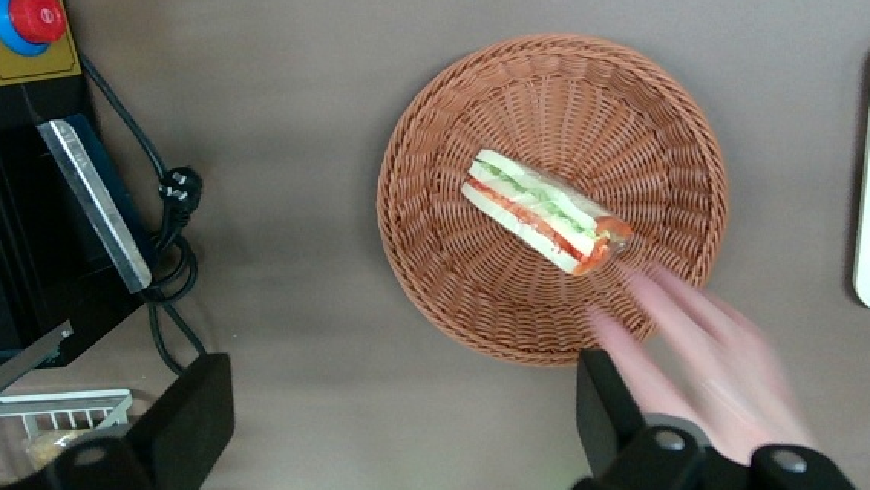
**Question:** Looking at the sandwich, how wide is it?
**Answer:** The sandwich: about 0.052 m.

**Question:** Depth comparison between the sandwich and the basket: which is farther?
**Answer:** The basket, it's more distant.

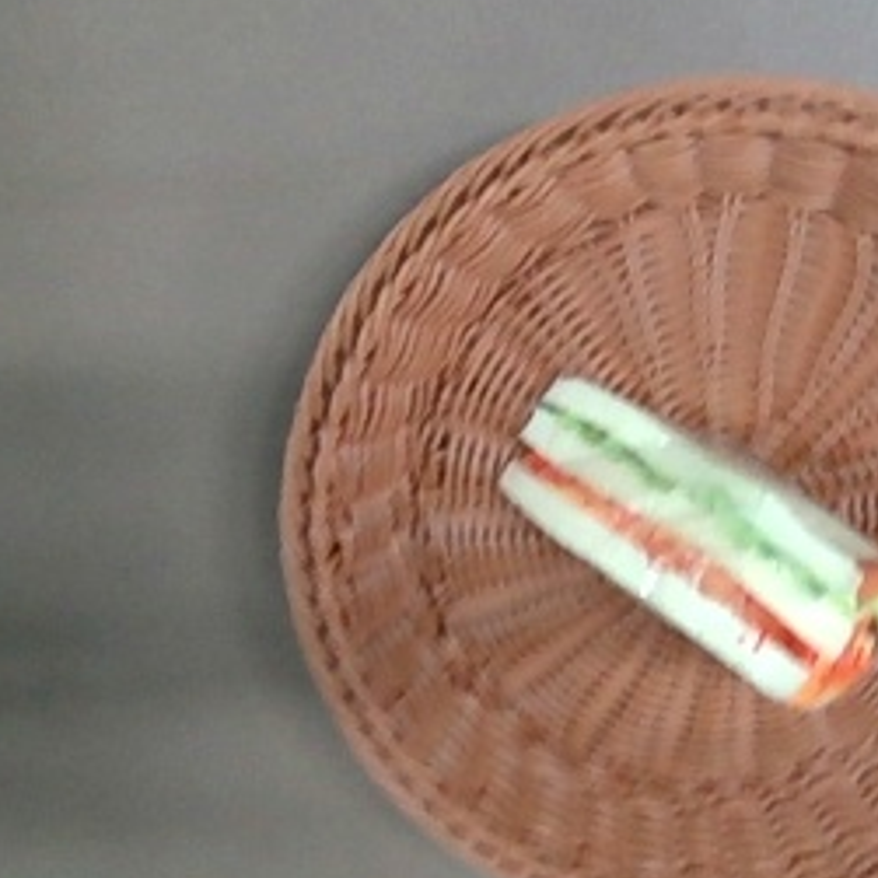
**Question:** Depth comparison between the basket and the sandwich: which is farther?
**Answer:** The basket, it's more distant.

